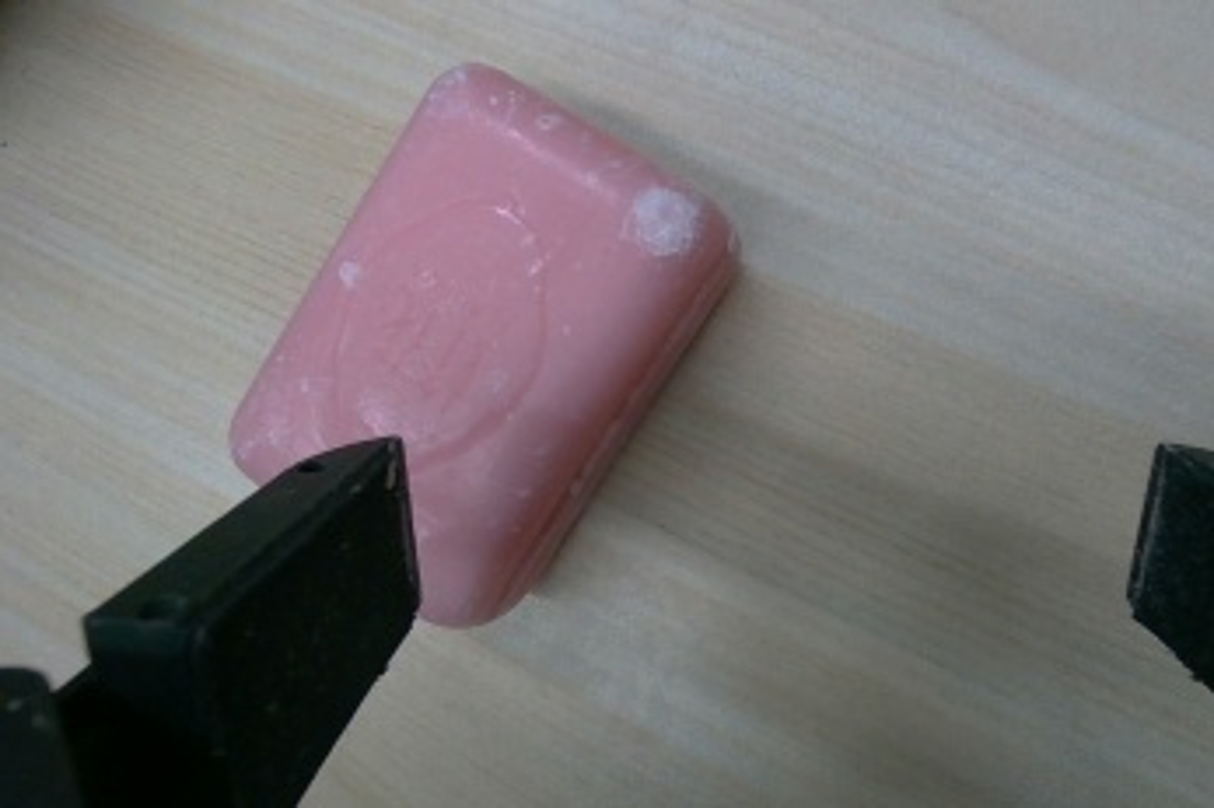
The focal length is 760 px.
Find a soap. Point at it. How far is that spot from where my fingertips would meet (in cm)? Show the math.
Where the fingertips would meet: pixel (765, 463), depth ≈ 11.2 cm
Soap: pixel (519, 288), depth ≈ 11.0 cm
Forward = object depth - fingertip depth = 11.0 - 11.2 = -0.2 cm
Right of the fingertips ≈ -3.6 cm
Down from the fingertips ≈ -2.5 cm
Straight-line distance = √(forward² + right² + down²) = √((-0.2)² + (-3.6)² + (-2.5)²) = 4.4 cm
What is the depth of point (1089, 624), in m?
0.123
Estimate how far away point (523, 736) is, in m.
0.141
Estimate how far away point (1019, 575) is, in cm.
12.6
